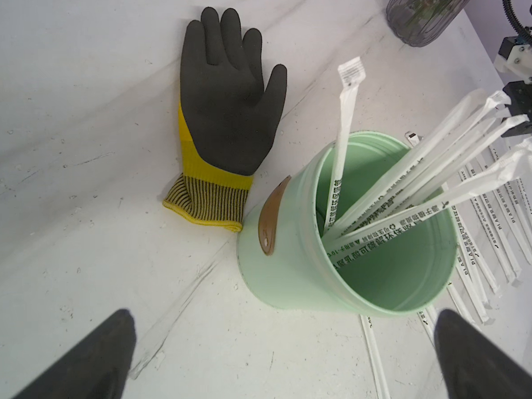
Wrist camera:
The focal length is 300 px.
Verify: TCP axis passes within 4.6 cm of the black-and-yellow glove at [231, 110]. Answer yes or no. no
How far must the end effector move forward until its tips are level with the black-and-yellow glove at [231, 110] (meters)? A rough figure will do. 0.24 m or so.
